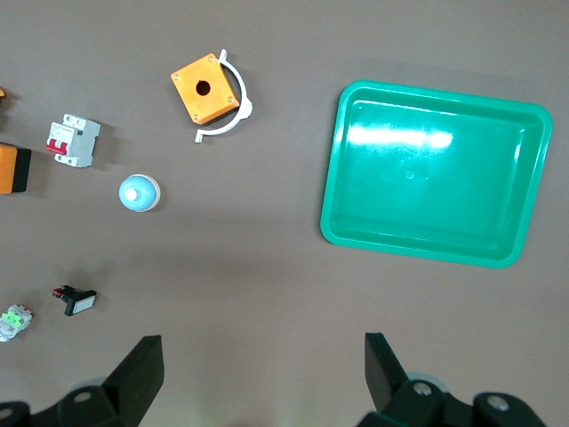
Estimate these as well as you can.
In this picture, how far from the camera is pixel (128,233)? Answer in cm.
The camera is 60.3 cm from pixel (128,233).
How far from pixel (66,330) is pixel (207,262)? Answer in cm.
About 30.3 cm.
Now find how far pixel (184,209) is from pixel (128,233). Answer in cm.
The distance is about 11.1 cm.
Is pixel (184,209) out past 30 cm from the camera?
yes
How far is pixel (66,330) from where the picture was taken? Answer in cm.
About 63.5 cm from the camera.
What depth would a depth sensor at the camera report for pixel (207,262)? Answer in cm.
About 60.5 cm.
Pixel (352,390): more than 40 cm from the lens or not?
yes
